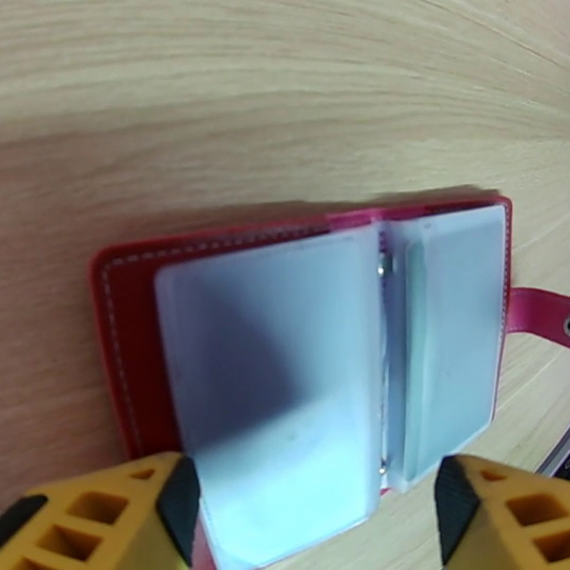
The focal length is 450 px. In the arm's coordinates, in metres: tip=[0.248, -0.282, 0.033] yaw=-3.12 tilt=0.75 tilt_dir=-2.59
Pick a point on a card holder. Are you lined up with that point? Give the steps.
Card holder: at (122, 352)
Going straight down, the gripper lands at: (278, 449)
Gap right in the image ≈ -0.034 m
Gap up in the image ≈ 0.031 m
Image right, in the arm's axes = (cos(yaw), sin(yaw)) = (cos(-3.12), sin(-3.12)) = (-1.000, -0.022)
Image up, in the arm's axes = (-sin(yaw), cos(yaw)) = (0.022, -1.000)
Move = gap right · image right + gap up · image up = -0.034 · (-1.000, -0.022) + 0.031 · (0.022, -1.000) = (0.035, -0.030) m
Goal = tip + move = (0.248, -0.282) + (0.035, -0.030) = (0.283, -0.312) m
Length of the move = √(0.035² + (-0.030)²) = 0.046 m
Lined up (within 0.02 m)? 0.046 ≥ 0.02, so no
